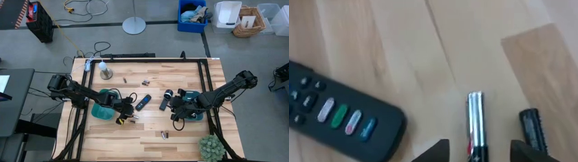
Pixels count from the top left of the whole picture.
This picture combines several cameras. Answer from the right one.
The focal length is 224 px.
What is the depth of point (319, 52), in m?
0.174
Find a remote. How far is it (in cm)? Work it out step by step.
Location: (315, 113)
Endpoints: (302, 132), (327, 78)
Apparent span = sqrt((327 - 302)**2 + (132 - 78)**2) = 60 px
Actual span ~ 3.8 cm
Distance = focal length * actual span / apparent span = 224 * 3.8 / 60 = 14.2 cm
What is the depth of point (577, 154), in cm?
14.9
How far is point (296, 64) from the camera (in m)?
0.153
